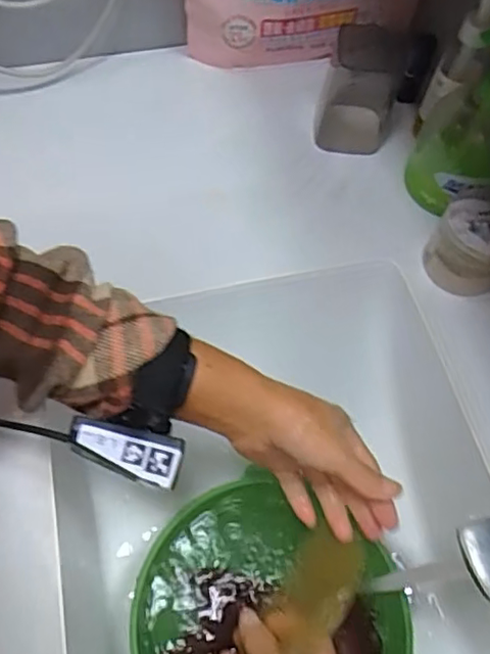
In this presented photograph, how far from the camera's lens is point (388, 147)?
57.7 cm

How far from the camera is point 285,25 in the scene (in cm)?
57.5

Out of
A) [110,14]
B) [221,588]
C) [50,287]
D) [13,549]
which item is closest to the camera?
[50,287]

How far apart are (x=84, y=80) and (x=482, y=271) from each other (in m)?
0.427

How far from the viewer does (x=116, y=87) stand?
599 millimetres

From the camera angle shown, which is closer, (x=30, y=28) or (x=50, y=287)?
(x=50, y=287)

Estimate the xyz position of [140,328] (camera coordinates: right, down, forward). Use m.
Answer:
(-0.061, 0.000, 0.353)

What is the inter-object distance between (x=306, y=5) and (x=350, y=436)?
1.324ft

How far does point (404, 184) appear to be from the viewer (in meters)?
0.560

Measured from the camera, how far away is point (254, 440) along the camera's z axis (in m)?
0.400

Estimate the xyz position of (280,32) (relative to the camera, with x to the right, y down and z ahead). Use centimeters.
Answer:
(3.5, -29.1, 58.3)

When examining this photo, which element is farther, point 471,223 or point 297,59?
point 297,59

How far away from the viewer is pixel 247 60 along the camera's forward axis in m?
0.617

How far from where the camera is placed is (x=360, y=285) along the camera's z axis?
1.692 feet

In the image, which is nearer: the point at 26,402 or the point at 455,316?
the point at 26,402

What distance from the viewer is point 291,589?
459 mm

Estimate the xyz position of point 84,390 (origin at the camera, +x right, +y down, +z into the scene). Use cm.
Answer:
(-9.3, 3.6, 35.2)

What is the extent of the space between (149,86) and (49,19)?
112 mm

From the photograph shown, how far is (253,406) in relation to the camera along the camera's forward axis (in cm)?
38.7

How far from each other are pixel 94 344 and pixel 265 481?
0.219 m

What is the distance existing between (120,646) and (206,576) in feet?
0.315

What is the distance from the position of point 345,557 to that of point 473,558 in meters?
0.152

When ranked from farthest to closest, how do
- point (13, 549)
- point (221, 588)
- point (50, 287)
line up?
point (221, 588), point (13, 549), point (50, 287)
